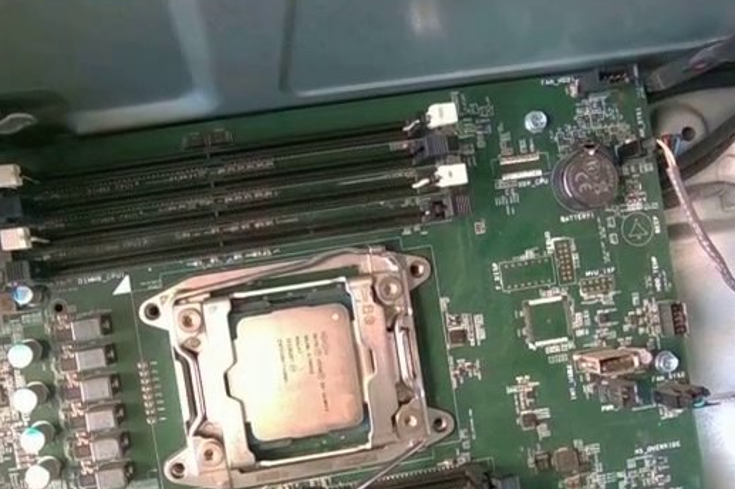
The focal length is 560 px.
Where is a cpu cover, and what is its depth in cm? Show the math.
Location: (212, 394)
Edge pixels: (178, 389), (418, 353)
Apparent span = sqrt((418 - 178)**2 + (389 - 353)**2) = 243 px
Physical span ~ 8.3 cm
Distance from the camera = focal length * physical span / apparent span = 560 * 8.3 / 243 = 19.1 cm
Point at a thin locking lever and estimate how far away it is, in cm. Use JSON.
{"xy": [393, 462], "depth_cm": 19.9}
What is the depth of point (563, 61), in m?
0.198
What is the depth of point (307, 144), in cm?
19.5
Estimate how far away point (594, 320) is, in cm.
20.5
